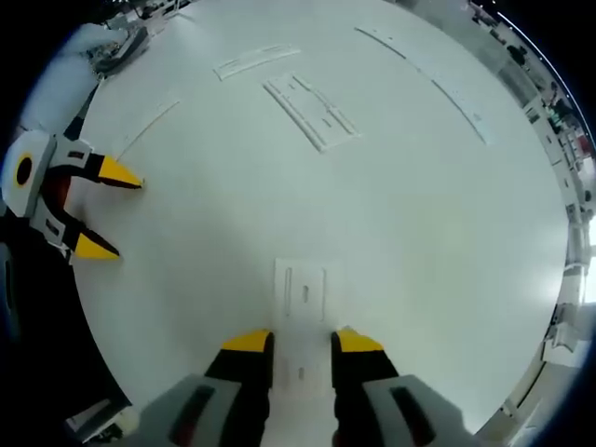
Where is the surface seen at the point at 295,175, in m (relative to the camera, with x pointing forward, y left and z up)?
(0.136, 0.003, 0.044)

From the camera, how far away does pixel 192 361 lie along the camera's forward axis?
115 millimetres

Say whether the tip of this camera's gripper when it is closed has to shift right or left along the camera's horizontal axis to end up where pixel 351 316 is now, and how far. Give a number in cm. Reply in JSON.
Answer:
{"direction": "right", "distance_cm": 2.4}

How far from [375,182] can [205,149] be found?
0.140 m

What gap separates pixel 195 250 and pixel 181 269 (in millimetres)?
19

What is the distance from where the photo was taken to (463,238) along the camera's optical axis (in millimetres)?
132

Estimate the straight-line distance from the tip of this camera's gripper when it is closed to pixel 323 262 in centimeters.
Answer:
3.9

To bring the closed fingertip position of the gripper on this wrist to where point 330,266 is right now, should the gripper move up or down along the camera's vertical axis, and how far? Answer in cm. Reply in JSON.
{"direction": "up", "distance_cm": 3.5}

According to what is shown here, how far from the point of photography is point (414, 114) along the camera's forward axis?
0.149 m

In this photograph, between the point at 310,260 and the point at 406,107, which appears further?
the point at 406,107

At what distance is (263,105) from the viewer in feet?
0.481

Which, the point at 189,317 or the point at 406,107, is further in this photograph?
the point at 406,107

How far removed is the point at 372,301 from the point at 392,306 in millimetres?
17

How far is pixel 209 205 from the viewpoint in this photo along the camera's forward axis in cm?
13.3

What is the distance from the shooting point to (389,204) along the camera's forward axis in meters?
0.134

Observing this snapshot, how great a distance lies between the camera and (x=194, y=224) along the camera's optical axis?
0.131 m

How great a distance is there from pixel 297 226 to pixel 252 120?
0.332 ft

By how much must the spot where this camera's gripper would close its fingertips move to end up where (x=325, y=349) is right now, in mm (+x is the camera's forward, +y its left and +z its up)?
(-8, -7, -23)

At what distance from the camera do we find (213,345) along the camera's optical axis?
0.119 m

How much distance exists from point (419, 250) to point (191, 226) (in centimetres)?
17.3

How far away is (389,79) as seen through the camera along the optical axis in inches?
6.19

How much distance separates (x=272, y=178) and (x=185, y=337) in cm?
13.9

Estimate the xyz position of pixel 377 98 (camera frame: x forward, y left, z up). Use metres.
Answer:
(0.151, -0.079, 0.139)

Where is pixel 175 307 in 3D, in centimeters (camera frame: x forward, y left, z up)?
(12.2, 9.5, -5.5)

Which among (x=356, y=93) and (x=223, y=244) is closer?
(x=223, y=244)
